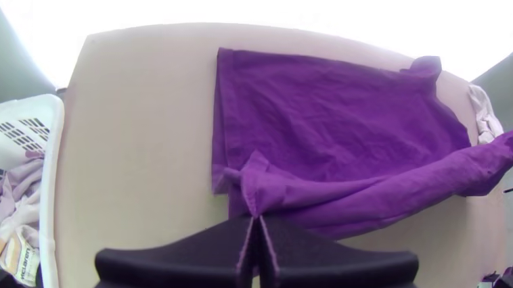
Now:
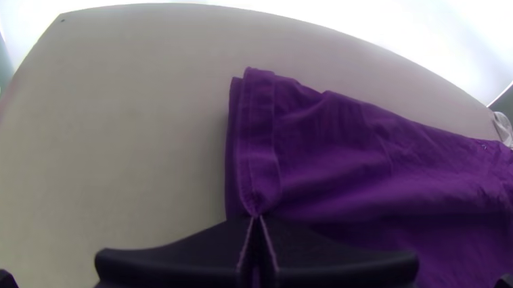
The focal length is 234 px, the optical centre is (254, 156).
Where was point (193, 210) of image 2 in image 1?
[196, 159]
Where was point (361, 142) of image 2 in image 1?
[291, 119]
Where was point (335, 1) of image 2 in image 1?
out of view
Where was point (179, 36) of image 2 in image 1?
[182, 54]
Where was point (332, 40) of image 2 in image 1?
[292, 40]
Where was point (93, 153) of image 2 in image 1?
[141, 134]
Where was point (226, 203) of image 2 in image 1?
[211, 155]
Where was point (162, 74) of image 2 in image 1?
[174, 85]
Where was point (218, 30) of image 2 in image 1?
[207, 45]
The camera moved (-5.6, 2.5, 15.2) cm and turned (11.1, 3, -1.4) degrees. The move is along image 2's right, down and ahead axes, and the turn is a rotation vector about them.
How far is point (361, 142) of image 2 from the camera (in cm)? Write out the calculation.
In image 1: (291, 119)
Lens distortion: too large to triangulate
Estimated depth ≈ 18.8 cm
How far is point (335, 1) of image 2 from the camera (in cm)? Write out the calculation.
In image 1: out of view, so can't triangulate
Estimated depth ≈ 38.9 cm
